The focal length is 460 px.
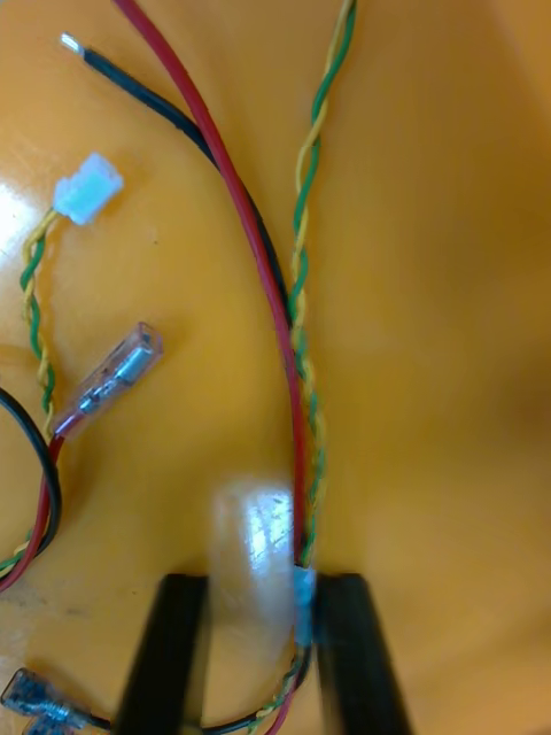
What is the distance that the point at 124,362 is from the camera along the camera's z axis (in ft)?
0.224

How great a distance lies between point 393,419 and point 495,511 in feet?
0.107

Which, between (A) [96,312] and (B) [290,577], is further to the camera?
(B) [290,577]

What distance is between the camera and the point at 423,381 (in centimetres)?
7.8

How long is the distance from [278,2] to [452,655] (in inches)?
5.31

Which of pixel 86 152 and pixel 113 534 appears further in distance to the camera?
pixel 113 534

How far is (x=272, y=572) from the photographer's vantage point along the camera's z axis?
0.312 feet

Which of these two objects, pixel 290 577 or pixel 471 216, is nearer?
pixel 471 216

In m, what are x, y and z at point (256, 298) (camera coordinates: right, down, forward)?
(-0.001, -0.011, 0.070)

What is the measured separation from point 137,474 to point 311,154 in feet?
0.201

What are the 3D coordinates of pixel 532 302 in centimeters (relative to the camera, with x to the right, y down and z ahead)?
(4.3, -1.0, 7.3)

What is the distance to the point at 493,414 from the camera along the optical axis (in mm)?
81

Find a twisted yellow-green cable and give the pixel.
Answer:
[301,236]

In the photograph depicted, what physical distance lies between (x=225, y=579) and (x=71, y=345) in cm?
5.8

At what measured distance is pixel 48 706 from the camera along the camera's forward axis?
4.32 inches

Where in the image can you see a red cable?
(270, 299)

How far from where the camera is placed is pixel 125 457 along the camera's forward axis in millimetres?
82

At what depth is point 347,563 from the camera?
95mm

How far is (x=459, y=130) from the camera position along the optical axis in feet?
0.203
